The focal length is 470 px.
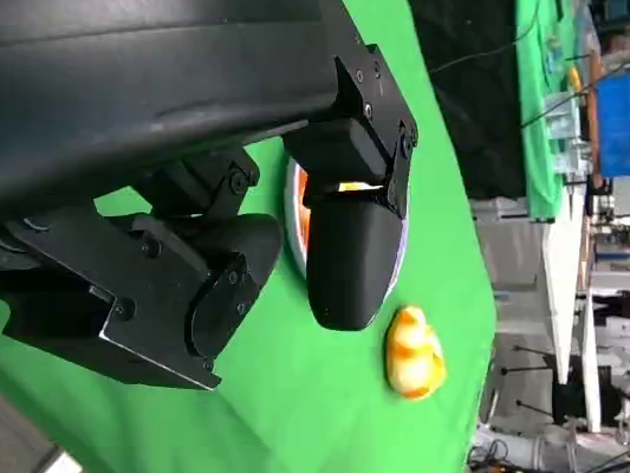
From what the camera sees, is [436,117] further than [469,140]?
No

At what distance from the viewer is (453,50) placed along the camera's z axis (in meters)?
0.970

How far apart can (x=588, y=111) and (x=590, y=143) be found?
0.079m

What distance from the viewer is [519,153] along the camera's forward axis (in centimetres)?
104.2

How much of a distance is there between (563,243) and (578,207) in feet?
1.528

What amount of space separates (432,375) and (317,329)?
0.586 ft

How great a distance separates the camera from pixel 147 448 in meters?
0.315

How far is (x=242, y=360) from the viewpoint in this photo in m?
0.336

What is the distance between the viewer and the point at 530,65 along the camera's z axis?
93.1cm

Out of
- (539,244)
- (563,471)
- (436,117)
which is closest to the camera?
(436,117)

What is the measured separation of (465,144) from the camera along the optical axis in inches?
42.79

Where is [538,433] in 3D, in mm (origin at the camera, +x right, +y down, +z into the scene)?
(1180, 1047, 2377)

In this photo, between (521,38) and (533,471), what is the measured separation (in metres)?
2.217

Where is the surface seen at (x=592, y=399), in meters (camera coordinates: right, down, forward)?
(1.452, 0.856, 2.328)

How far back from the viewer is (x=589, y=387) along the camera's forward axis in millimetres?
2299

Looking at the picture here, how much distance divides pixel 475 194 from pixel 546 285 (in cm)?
35.0

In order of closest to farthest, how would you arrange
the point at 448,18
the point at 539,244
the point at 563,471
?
the point at 448,18 → the point at 539,244 → the point at 563,471

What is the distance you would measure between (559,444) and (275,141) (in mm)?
2523

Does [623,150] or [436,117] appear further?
[623,150]

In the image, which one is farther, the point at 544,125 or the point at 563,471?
the point at 563,471

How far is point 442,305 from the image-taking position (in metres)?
0.666

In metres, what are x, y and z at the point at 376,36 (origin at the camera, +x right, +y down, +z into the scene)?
(0.071, -0.231, 0.529)

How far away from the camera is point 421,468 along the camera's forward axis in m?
0.582
